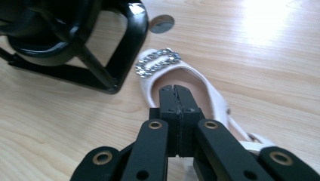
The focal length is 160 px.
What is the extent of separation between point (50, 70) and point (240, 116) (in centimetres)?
31.4

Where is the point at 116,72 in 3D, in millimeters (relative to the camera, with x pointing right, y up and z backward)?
(-67, 27, -254)

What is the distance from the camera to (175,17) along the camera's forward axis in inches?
11.84

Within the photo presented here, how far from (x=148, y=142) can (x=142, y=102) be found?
0.565ft

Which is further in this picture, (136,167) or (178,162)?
(178,162)

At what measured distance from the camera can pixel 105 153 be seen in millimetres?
58

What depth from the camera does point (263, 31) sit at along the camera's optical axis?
0.797ft

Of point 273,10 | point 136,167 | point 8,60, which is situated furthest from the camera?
point 8,60

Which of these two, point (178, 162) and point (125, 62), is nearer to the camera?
point (178, 162)

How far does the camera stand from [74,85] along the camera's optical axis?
27.7 cm

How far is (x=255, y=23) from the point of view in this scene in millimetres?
254

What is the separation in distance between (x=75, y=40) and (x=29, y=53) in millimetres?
51

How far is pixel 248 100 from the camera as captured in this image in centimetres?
20.1

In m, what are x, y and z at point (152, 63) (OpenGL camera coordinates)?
(-0.008, 0.034, -0.207)

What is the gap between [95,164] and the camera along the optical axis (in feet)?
0.172

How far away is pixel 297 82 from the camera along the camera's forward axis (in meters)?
0.198

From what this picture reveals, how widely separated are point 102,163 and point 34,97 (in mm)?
307
